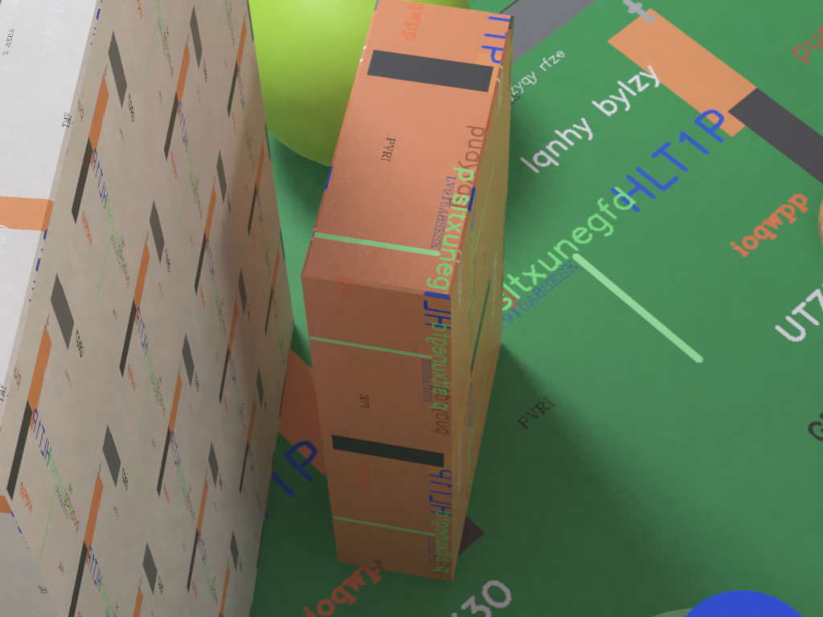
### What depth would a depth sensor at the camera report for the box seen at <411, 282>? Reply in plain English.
From the viewpoint of this photo, the box seen at <411, 282> is 43.6 cm away.

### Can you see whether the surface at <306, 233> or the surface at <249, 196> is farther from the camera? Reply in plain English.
Of the surface at <306, 233> and the surface at <249, 196>, the more distant from the viewpoint is the surface at <306, 233>.

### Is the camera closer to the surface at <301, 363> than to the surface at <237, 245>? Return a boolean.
false

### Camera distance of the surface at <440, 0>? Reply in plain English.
Looking through the camera, the surface at <440, 0> is about 61.2 cm away.

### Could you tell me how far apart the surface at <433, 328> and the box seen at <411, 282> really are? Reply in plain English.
The vector from the surface at <433, 328> to the box seen at <411, 282> has a length of 1.7 cm.

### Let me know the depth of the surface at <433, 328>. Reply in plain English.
The camera sees the surface at <433, 328> at a depth of 44.7 cm.

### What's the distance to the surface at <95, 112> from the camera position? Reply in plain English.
The distance from the camera to the surface at <95, 112> is 33.1 cm.

